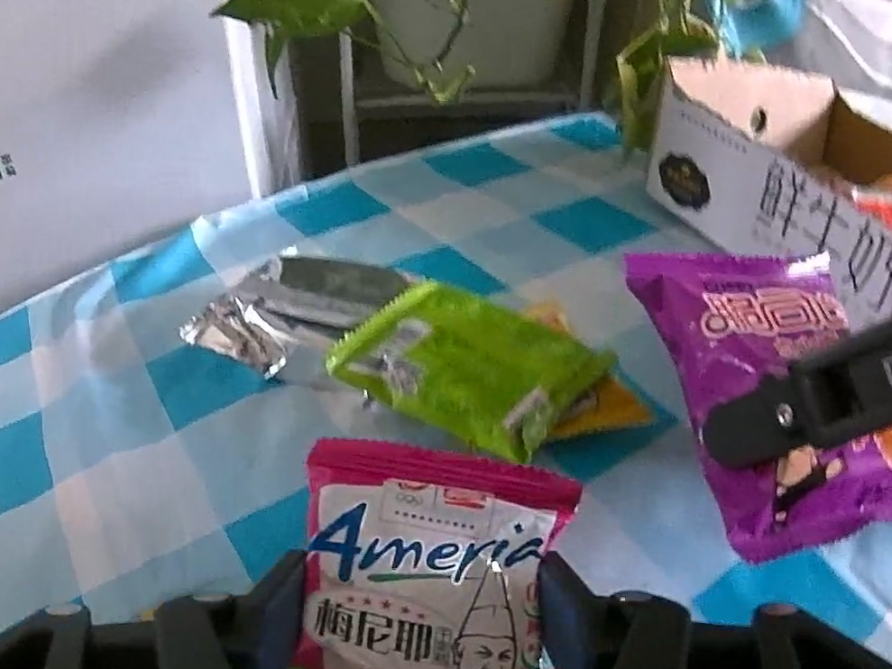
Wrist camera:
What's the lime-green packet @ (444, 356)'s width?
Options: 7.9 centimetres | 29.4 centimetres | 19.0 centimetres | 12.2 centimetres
7.9 centimetres
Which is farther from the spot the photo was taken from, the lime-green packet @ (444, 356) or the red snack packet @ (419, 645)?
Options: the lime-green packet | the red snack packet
the lime-green packet
